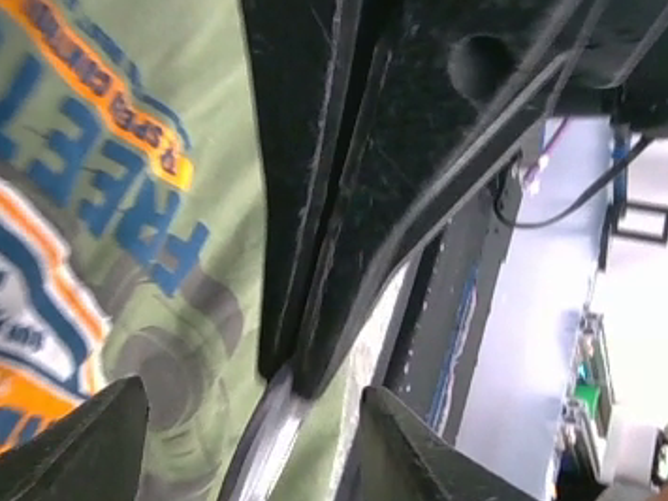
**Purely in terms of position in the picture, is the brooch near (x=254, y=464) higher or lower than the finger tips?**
Lower.

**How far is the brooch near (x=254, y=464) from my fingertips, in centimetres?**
Approx. 1.8 cm.

